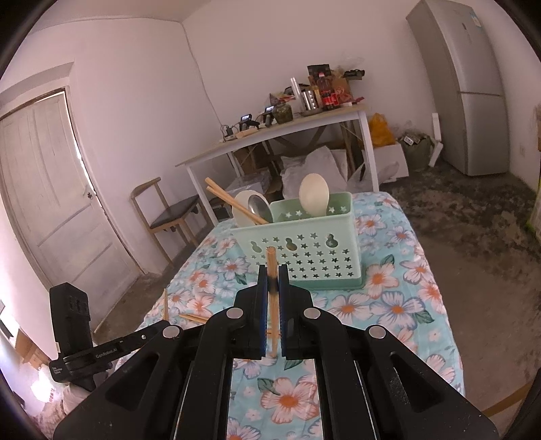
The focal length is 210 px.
(1) Which has the larger depth value, the mint basket at pixel (304, 250) or the surface at (176, 242)?
1) the mint basket at pixel (304, 250) 2) the surface at (176, 242)
Solution: 2
(2) does the surface at (240, 386) sit closer to the lens than the surface at (270, 55) does
1) No 2) Yes
Solution: 2
(3) At what distance from the camera does the surface at (142, 369) appear?
1) 8.1 in 2) 4.9 in 3) 3.0 in 4) 1.8 in
Solution: 4
(4) How far from the camera would you say the surface at (372, 293) is?
1) 10.6 in 2) 5.4 in
Solution: 1
(5) Compare the depth of the surface at (261, 105) and the surface at (118, 103). Which is farther?
1) the surface at (261, 105) 2) the surface at (118, 103)
Solution: 1
(6) I want to know how far the surface at (142, 369) is from the mint basket at pixel (304, 250).
1) 10.0 in 2) 19.7 in
Solution: 1
(7) How much distance lies between the surface at (176, 242) and the surface at (240, 386), point to point?
1) 66.8 in 2) 40.0 in
Solution: 1
